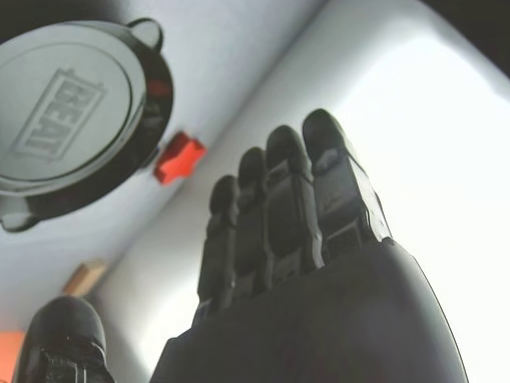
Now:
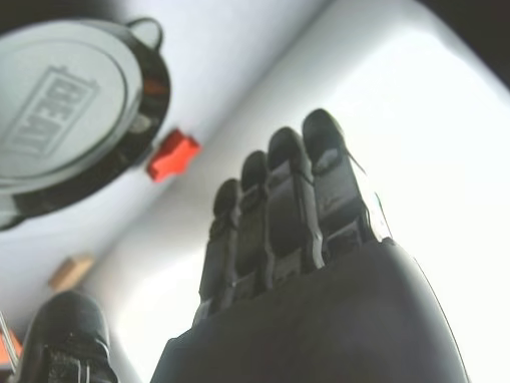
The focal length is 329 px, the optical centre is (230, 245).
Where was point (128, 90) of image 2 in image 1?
[133, 92]
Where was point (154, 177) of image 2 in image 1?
[162, 181]
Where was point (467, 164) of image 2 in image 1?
[473, 154]
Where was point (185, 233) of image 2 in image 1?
[194, 237]
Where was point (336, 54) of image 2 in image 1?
[334, 53]
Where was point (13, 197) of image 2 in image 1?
[27, 199]
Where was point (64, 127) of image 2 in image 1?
[74, 130]
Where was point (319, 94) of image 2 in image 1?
[319, 94]
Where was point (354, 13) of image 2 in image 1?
[350, 12]
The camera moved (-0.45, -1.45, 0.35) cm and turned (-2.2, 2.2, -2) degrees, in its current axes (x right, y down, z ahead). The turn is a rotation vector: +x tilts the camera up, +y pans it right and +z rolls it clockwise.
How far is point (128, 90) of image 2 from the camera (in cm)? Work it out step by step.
In image 1: (133, 92)
Lens distortion: small
Corrected for the turn = (133, 92) rotated by (2.2, -2.2, 2) degrees = (123, 71)
Disparity in y = 71 - 90 = -19 px
Pixels from centre = 71 - 245 = -174 px
Depth = (focal length × move down - pixels from centre × move ahead) / disparity = (329 × (-1.45) - (-174) × 0.35) / (-19) = (-477.05 - (-60.9)) / (-19) = -416.15 / (-19) = 21.9 cm
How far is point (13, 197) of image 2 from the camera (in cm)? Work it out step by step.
In image 1: (27, 199)
Lens distortion: small
Corrected for the turn = (27, 199) rotated by (2.2, -2.2, 2) degrees = (10, 177)
Disparity in y = 177 - 197 = -20 px
Pixels from centre = 177 - 245 = -68 px
Depth = (focal length × move down - pixels from centre × move ahead) / disparity = (329 × (-1.45) - (-68) × 0.35) / (-20) = (-477.05 - (-23.8)) / (-20) = -453.25 / (-20) = 22.7 cm
